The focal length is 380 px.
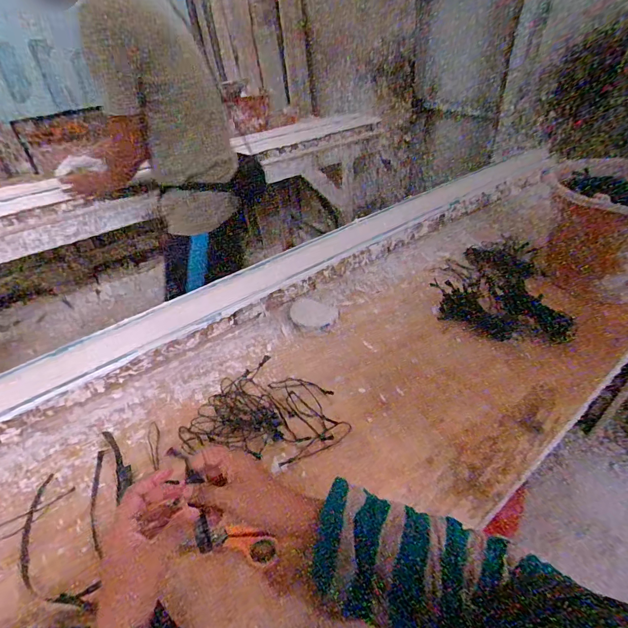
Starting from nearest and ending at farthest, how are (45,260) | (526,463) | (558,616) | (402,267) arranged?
(558,616) → (526,463) → (402,267) → (45,260)

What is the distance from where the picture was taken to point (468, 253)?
89.6cm

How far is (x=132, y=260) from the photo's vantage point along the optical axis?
2.297 metres

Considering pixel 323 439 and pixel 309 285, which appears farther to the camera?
pixel 309 285

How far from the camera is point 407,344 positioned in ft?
2.245

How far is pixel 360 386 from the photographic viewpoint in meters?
0.599

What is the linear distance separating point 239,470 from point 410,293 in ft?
1.569

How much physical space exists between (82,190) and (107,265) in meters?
1.159

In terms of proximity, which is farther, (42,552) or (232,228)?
(232,228)

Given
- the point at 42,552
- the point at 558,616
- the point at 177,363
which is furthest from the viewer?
the point at 177,363

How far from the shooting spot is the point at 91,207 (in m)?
1.250

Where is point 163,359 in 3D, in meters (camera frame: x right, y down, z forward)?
(-0.255, 0.078, 0.647)

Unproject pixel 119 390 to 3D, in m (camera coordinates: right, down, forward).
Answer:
(-0.309, 0.122, 0.607)

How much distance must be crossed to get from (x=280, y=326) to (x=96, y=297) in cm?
201.1

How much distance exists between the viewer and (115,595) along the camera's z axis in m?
0.384

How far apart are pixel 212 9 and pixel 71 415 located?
221.0 centimetres

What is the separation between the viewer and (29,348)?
218.1 cm

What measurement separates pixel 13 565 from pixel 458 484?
0.513 metres

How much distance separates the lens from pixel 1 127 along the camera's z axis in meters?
1.791

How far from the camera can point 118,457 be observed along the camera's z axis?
51.2cm

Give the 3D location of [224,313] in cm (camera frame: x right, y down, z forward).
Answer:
(-15.8, -0.1, 67.8)

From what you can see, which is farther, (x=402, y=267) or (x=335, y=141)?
(x=335, y=141)

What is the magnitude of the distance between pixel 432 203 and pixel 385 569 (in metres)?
0.871
